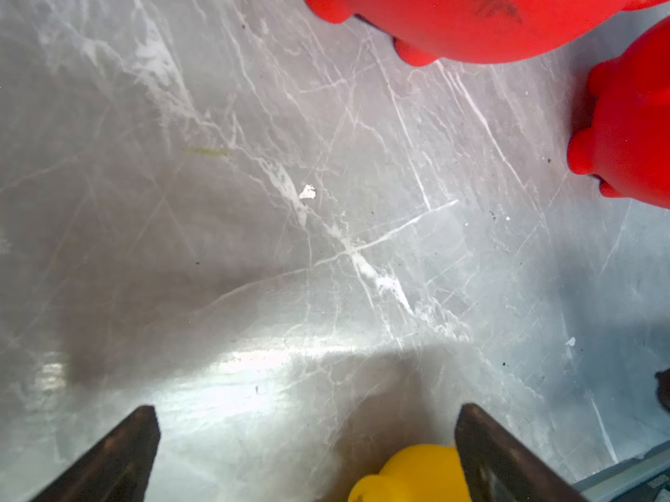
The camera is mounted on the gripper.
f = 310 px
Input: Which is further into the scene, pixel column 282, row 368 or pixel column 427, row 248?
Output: Pixel column 427, row 248.
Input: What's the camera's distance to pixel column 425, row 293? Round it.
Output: 18 centimeters.
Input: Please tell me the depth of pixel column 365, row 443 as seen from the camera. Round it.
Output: 17 centimeters.
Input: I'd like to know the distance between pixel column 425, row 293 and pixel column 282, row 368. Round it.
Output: 9 centimeters.
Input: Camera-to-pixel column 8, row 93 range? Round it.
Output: 8 centimeters.
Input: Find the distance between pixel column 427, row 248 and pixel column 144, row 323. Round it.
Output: 14 centimeters.
